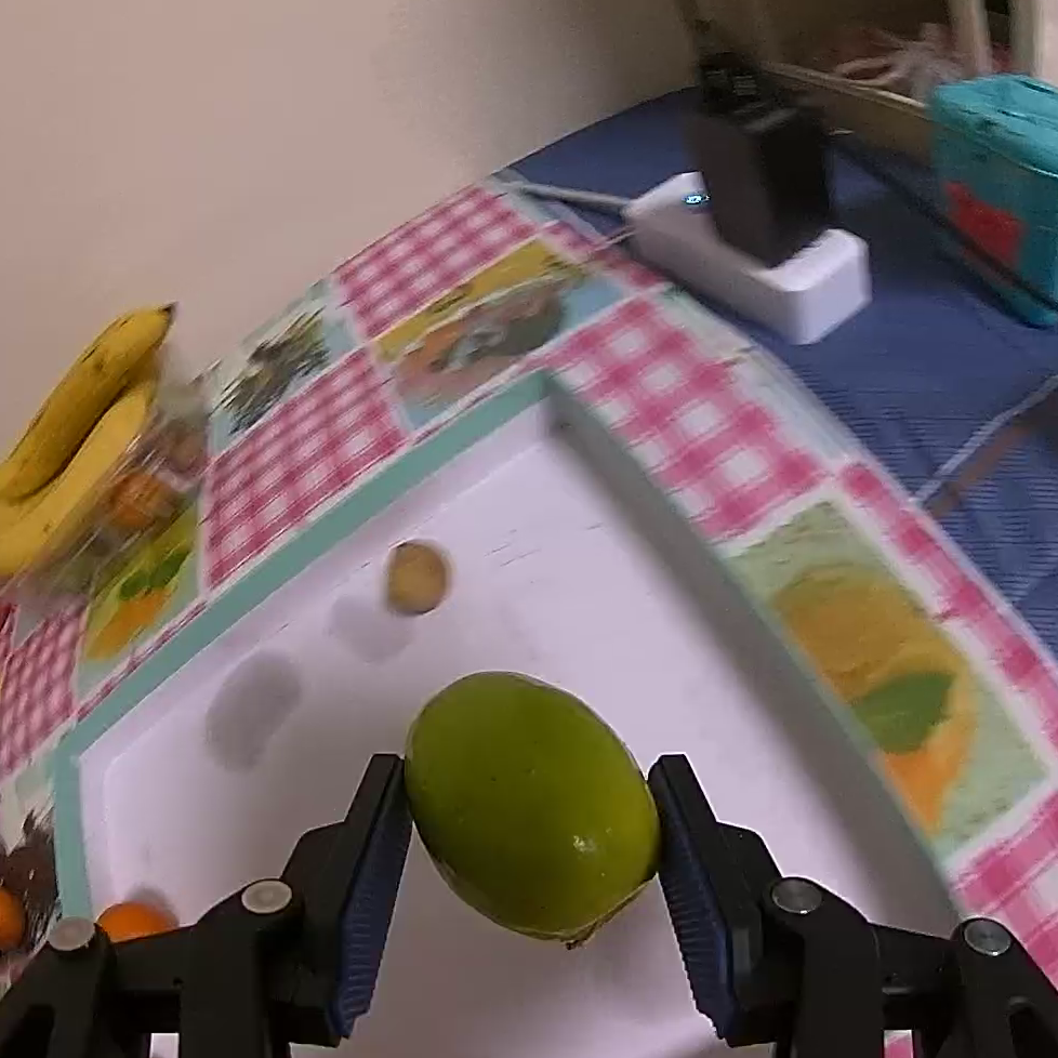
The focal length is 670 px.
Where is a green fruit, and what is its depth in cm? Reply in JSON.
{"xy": [534, 812], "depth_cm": 9.5}
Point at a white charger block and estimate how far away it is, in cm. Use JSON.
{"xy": [805, 294], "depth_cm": 21.8}
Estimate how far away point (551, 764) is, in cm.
9.8
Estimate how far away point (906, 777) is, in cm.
15.3
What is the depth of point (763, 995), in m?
0.063
